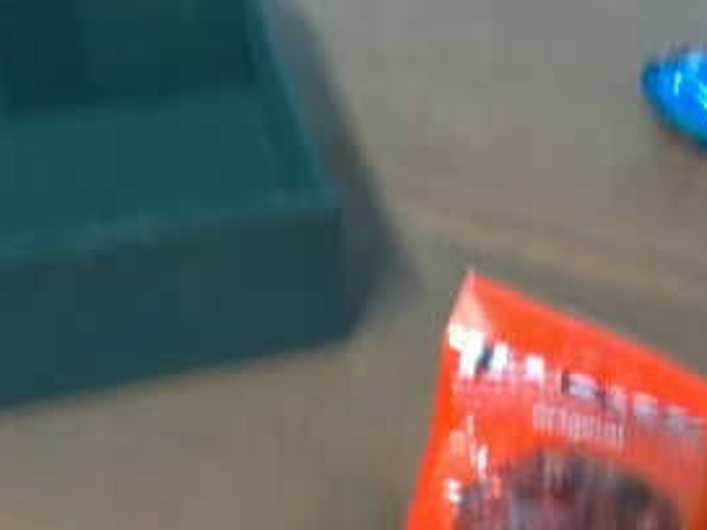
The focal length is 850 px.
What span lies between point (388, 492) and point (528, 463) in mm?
54

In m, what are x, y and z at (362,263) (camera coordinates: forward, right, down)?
(0.362, 0.004, 0.000)

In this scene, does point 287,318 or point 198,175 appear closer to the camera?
point 287,318

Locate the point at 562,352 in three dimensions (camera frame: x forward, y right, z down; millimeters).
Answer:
(301, 76, 32)

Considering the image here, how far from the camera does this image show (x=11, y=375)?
0.292m

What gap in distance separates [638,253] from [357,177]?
0.435ft

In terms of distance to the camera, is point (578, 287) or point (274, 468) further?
point (578, 287)

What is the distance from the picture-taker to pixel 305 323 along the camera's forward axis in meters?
0.312

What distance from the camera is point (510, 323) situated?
31.0 cm

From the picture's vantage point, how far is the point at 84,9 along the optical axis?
0.392m

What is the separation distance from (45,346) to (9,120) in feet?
0.577

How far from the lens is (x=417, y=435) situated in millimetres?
302

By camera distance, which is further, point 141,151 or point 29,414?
point 141,151

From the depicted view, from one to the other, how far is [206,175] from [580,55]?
0.222 metres

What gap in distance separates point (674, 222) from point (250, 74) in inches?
8.51

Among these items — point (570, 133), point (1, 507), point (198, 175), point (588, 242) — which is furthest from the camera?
point (570, 133)

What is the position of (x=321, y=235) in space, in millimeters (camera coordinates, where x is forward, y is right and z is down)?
(277, -10, -9)

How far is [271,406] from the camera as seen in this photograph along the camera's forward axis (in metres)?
0.311

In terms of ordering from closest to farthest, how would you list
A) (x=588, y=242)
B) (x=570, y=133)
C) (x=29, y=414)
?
(x=29, y=414) < (x=588, y=242) < (x=570, y=133)

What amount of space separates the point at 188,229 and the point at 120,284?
0.030 meters

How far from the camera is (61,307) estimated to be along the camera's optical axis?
27.2cm

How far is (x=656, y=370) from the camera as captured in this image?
308mm

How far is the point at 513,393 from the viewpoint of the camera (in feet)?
0.925
